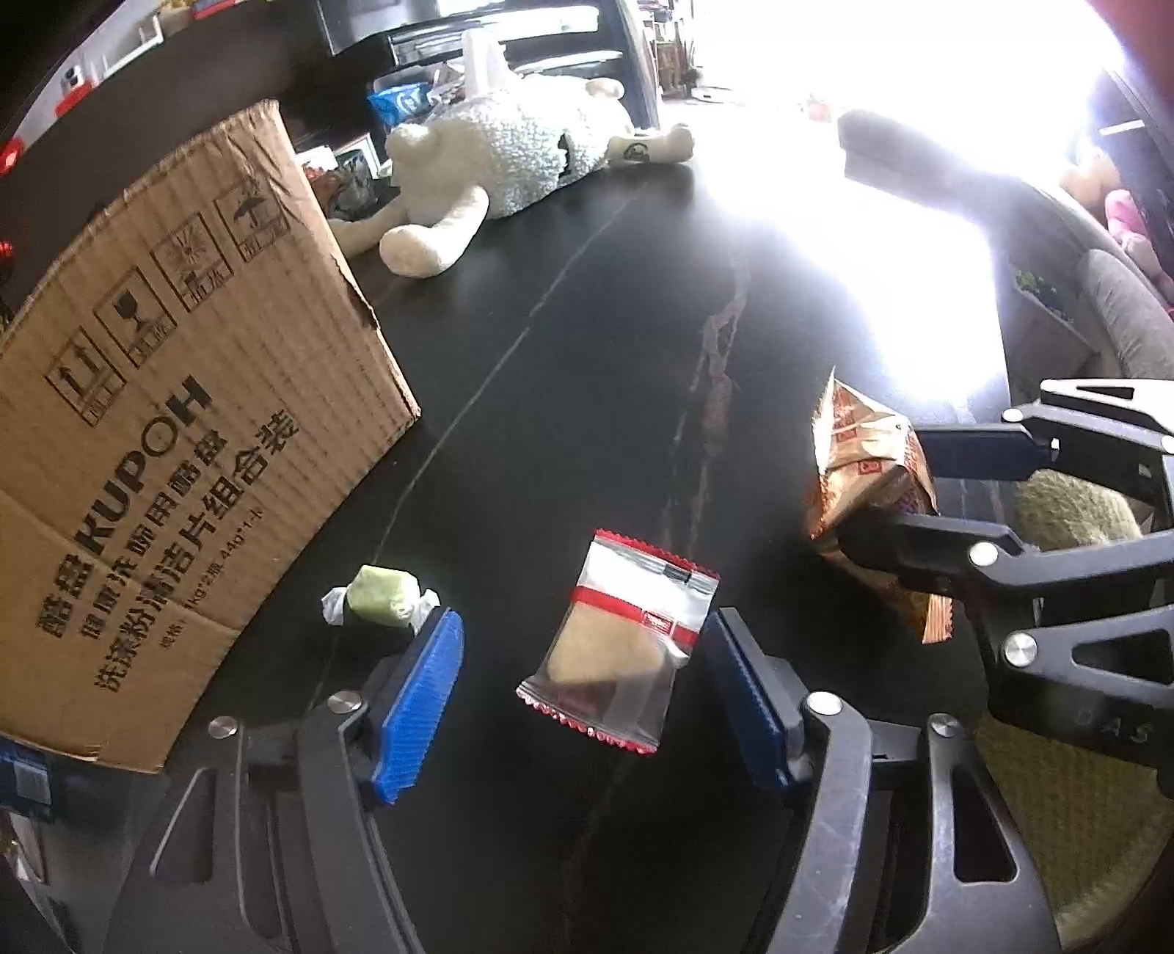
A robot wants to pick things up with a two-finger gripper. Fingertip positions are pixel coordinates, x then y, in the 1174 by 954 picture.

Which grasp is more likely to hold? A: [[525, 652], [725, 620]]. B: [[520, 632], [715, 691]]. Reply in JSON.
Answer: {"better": "B", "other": "slips"}

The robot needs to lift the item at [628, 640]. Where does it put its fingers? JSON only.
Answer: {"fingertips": [[535, 600], [721, 674]]}

